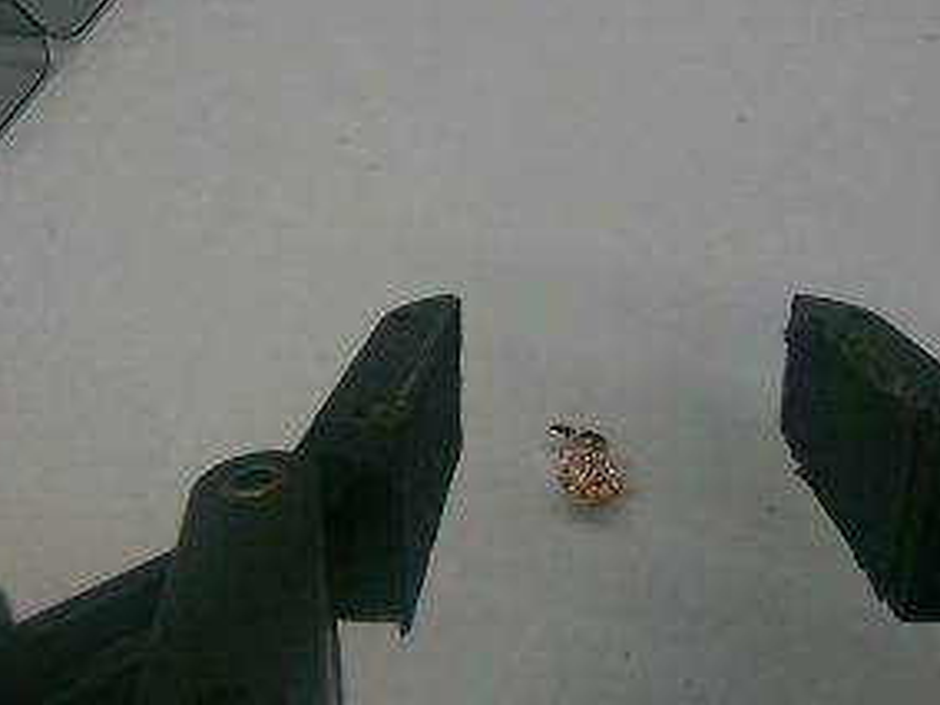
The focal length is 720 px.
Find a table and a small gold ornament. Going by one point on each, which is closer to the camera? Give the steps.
Table: at (786, 110), depth ≈ 20.6 cm
Small gold ornament: at (587, 465), depth ≈ 15.6 cm
Comparison: 15.6 < 20.6
Answer: small gold ornament
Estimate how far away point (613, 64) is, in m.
0.228
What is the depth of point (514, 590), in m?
0.153
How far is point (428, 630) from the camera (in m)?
0.152
